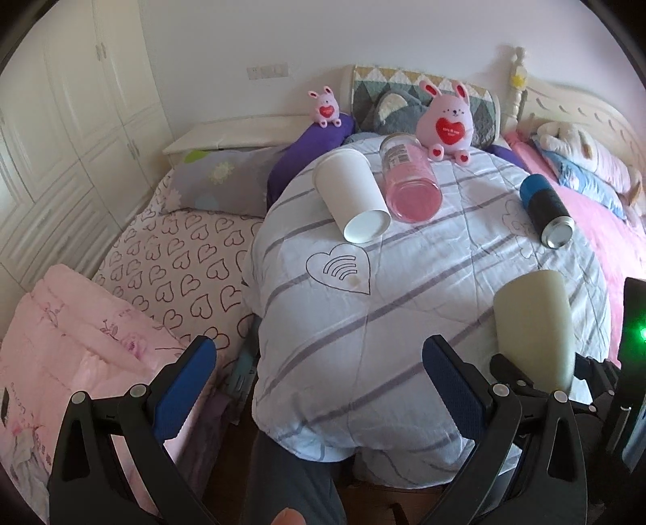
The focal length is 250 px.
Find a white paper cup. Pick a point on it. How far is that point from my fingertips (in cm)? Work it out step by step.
Where the fingertips would meet: pixel (317, 330), depth ≈ 13.1 cm
White paper cup: pixel (344, 179), depth ≈ 24.8 cm
Ahead = object depth − fingertip depth = 24.8 − 13.1 = 11.7 cm
Right of the fingertips ≈ 2.8 cm
Down from the fingertips ≈ -12.5 cm
Distance = √(ahead² + right² + down²) = √(11.7² + 2.8² + (-12.5)²) = 17.3 cm
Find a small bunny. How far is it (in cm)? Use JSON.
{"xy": [326, 108], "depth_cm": 80.6}
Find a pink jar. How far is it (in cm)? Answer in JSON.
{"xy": [414, 194], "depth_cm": 25.3}
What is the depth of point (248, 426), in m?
0.73
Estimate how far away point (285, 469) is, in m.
0.27
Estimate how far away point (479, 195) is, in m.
0.32
